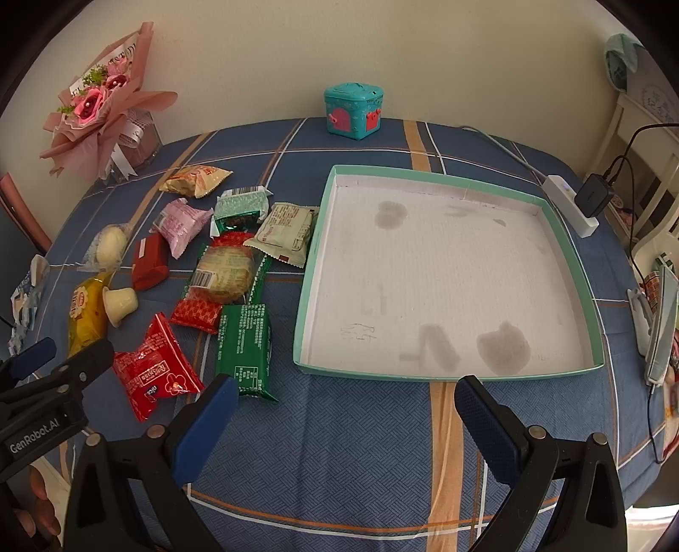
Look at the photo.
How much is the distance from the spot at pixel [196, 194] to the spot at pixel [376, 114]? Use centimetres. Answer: I'd say 30 centimetres.
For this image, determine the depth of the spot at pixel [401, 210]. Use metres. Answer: The camera is 0.28 metres from the spot at pixel [401, 210].
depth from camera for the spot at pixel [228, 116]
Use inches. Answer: Close to 16 inches.
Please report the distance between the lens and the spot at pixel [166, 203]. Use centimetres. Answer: Around 31 centimetres.
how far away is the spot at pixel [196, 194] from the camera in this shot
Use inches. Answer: The spot at pixel [196, 194] sits about 11 inches away.
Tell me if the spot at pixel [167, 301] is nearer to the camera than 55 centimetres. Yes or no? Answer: Yes
